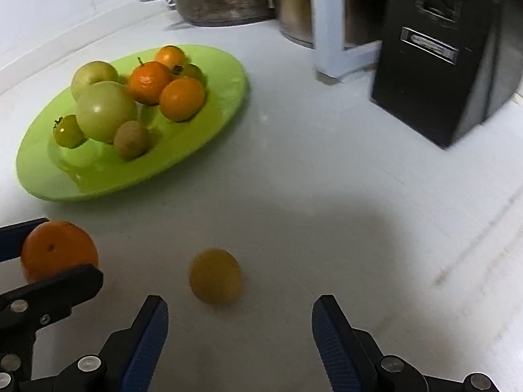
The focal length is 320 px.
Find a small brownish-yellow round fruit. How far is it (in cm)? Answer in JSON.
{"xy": [216, 271], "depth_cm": 14.2}
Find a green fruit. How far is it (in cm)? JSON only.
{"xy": [94, 72], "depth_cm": 25.0}
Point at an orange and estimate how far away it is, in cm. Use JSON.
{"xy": [54, 248], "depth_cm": 13.1}
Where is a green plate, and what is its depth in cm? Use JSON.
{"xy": [92, 170], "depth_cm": 22.0}
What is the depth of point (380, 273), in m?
0.152
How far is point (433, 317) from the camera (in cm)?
13.2
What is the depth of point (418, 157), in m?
0.194
